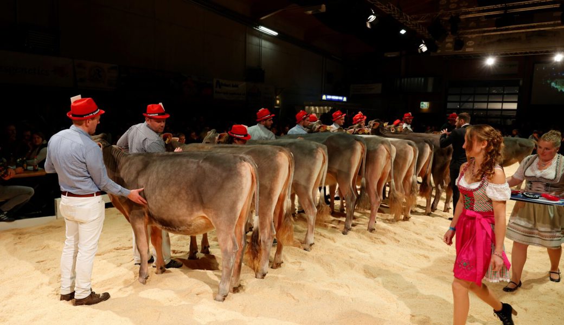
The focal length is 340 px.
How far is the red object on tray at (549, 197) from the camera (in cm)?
316.2
